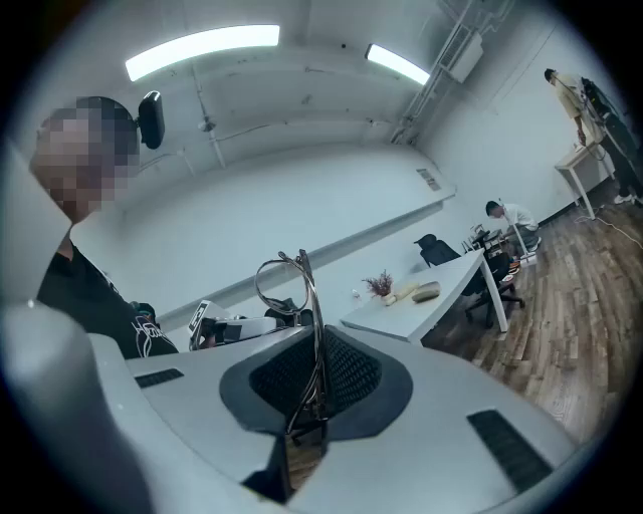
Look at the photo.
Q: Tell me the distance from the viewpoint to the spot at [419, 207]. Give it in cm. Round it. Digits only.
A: 197
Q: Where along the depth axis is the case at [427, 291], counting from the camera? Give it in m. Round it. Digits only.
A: 0.72
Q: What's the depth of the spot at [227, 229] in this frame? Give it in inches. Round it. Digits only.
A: 56
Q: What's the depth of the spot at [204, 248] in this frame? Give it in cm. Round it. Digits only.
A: 132
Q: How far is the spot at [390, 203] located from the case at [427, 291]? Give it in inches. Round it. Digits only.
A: 60
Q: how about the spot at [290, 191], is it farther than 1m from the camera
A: Yes.
